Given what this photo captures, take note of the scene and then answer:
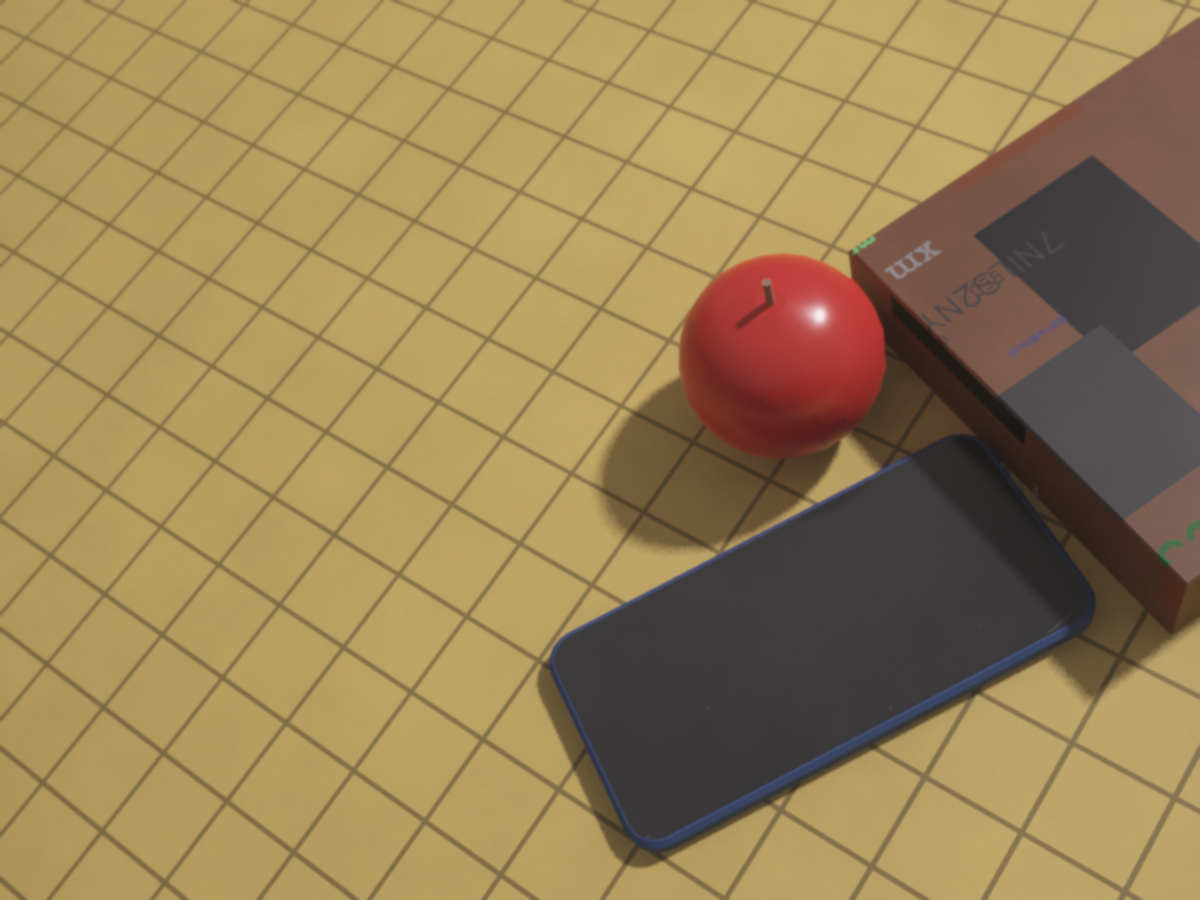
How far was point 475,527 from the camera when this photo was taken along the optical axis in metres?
0.464

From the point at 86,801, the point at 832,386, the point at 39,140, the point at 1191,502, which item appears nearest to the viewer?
the point at 1191,502

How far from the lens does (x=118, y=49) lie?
0.615 metres

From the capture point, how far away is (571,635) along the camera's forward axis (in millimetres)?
429

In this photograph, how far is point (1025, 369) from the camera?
41.0 cm

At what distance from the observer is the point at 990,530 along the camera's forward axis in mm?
417

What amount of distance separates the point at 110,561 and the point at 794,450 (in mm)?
234

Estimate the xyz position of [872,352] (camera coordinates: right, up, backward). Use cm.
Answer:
(7.9, 2.8, -41.7)

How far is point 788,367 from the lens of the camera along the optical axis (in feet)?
1.335

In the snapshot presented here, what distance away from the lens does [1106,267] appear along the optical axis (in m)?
0.421

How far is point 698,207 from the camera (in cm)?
50.7

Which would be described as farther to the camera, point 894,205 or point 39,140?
point 39,140

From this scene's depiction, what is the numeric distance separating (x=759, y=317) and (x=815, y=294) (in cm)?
1.8

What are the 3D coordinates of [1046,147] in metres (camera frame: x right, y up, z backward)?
(0.138, 0.093, -0.446)

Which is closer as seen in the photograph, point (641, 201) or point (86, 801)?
point (86, 801)

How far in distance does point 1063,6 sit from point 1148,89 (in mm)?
82

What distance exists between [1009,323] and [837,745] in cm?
13.1
